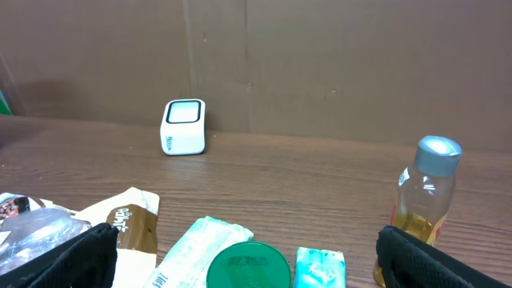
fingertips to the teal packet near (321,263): 8.2 inches.
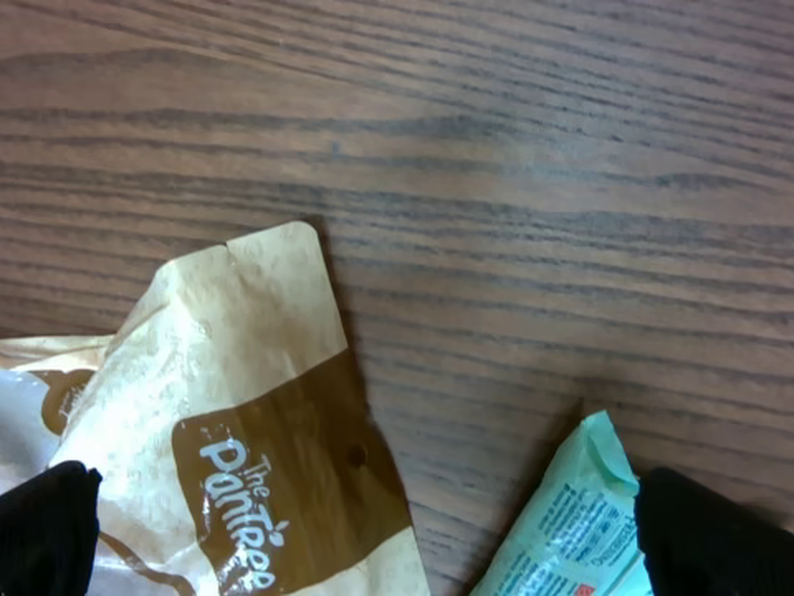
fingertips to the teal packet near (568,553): 3.7 inches.
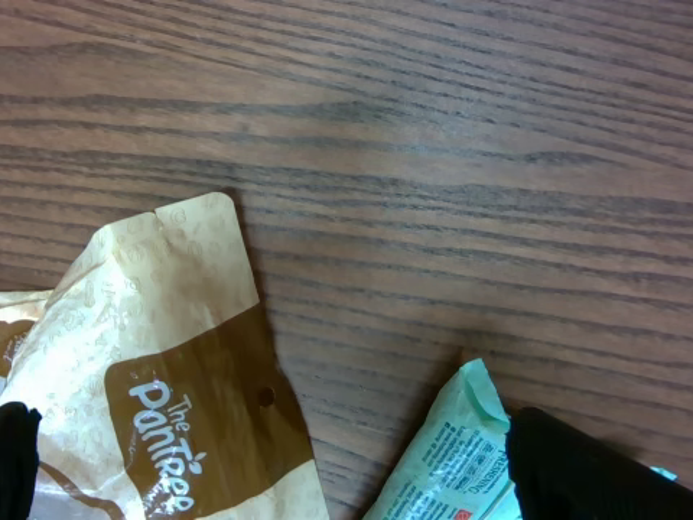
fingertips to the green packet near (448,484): 3.7 inches.
